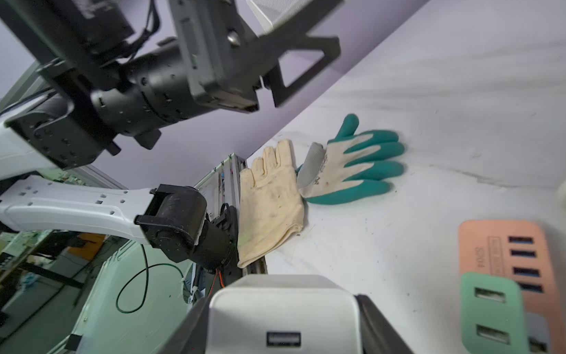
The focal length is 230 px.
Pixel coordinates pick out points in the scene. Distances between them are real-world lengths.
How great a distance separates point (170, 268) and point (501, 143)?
0.57 m

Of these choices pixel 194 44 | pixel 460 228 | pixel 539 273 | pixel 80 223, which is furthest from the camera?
pixel 80 223

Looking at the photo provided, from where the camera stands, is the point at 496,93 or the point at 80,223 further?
the point at 80,223

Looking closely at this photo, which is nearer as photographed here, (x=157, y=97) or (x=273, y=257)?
(x=157, y=97)

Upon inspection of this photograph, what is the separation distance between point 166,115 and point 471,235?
0.27 m

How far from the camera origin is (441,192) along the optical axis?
9.83 inches

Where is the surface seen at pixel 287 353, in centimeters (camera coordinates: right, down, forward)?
(0.2, 5.2, 7.3)

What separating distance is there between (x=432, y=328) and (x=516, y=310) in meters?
0.06

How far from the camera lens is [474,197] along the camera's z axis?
0.747 feet

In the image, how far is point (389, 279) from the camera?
9.06 inches

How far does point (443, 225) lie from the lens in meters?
0.23

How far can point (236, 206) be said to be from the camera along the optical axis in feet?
1.60

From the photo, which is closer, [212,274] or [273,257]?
[273,257]

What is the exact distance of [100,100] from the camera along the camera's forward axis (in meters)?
0.20

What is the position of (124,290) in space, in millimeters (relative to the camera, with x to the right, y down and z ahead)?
(-387, 258, 559)

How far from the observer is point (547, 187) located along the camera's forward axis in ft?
0.66

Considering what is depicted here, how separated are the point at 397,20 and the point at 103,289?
1026 mm

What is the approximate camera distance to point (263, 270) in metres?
0.35

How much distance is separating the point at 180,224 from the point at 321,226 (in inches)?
7.48

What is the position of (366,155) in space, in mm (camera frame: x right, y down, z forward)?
(109, -27, 304)

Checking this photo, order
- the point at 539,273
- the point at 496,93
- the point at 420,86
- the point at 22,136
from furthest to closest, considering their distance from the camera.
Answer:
the point at 420,86 → the point at 496,93 → the point at 22,136 → the point at 539,273

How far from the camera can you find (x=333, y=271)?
0.884 ft
